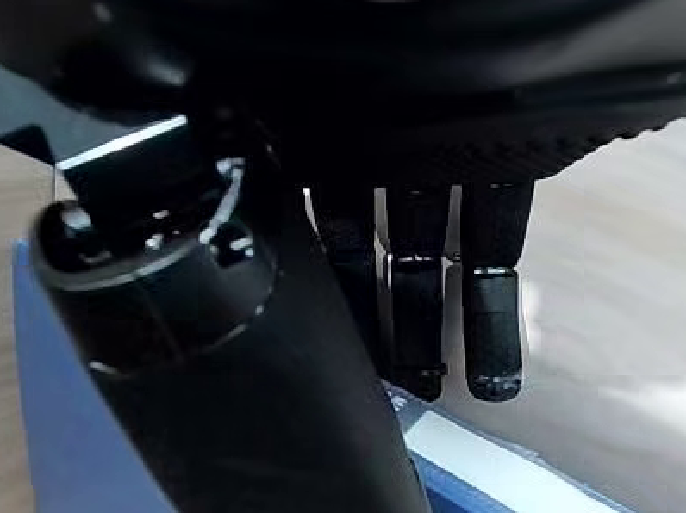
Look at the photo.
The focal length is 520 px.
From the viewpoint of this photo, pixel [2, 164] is 8.9 inches away.
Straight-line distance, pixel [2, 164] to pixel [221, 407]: 8.6 inches.
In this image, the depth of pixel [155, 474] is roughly 2.3 inches.
